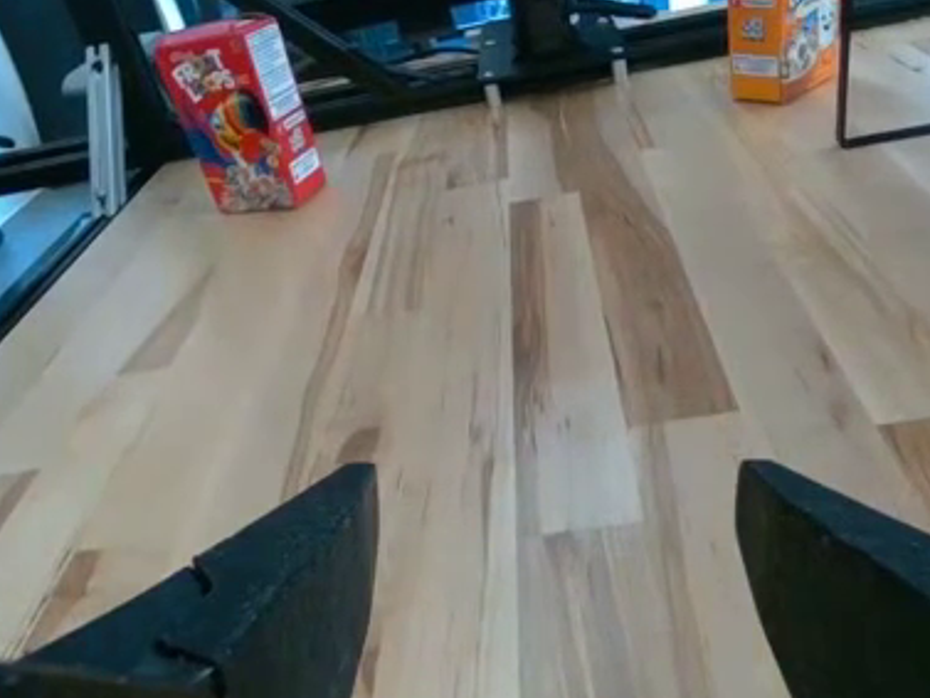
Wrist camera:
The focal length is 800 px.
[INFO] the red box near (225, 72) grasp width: 3 inches
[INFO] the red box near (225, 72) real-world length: 5 inches
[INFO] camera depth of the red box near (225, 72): 21 inches
